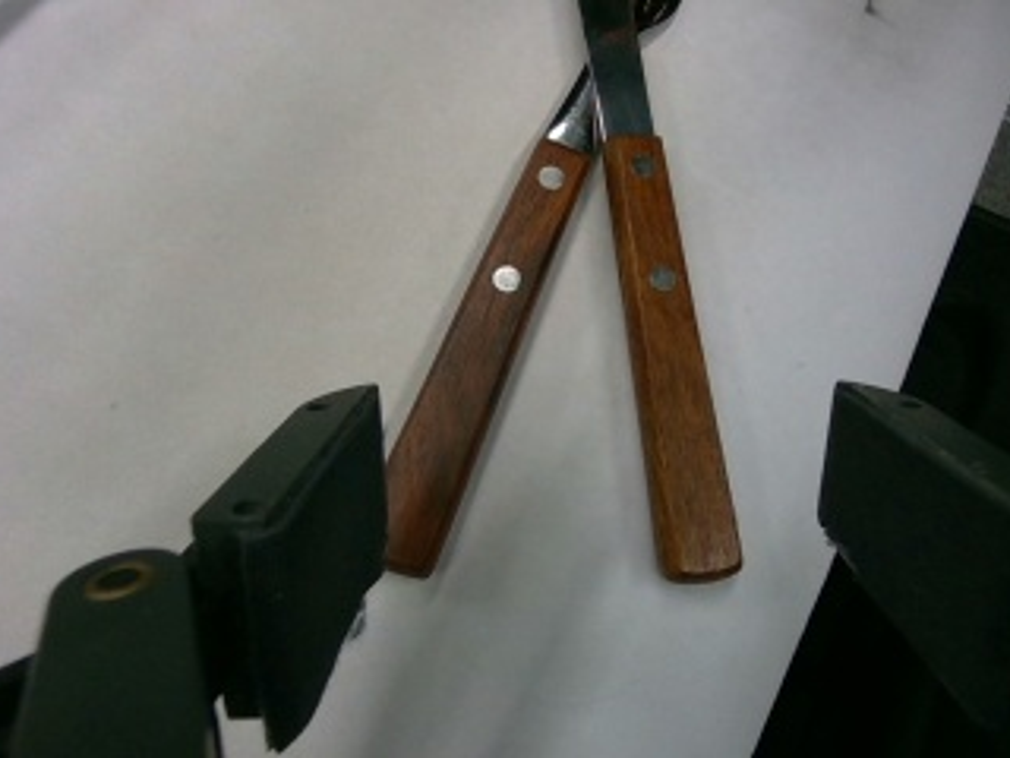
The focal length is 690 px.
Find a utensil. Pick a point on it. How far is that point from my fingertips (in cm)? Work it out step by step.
Where the fingertips would meet: pixel (610, 425), depth ≈ 11.4 cm
Utensil: pixel (443, 434), depth ≈ 13.3 cm
Forward = object depth − fingertip depth = 13.3 − 11.4 = 1.9 cm
Right of the fingertips ≈ -3.1 cm
Down from the fingertips ≈ 0.3 cm
Distance = √(forward² + right² + down²) = √(1.9² + (-3.1)² + 0.3²) = 3.6 cm
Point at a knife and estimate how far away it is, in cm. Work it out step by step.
Location: (692, 519)
Edge pixels: (623, 294), (689, 283)
Apparent size = √((689 − 623)² + (294 − 283)²) = 67 px
Real size ≈ 1.4 cm
Distance = focal length × real size ÷ apparent size = 690 × 1.4 ÷ 67 = 14.4 cm
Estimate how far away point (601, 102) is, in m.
0.161
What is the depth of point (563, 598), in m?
0.136
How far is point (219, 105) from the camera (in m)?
0.159
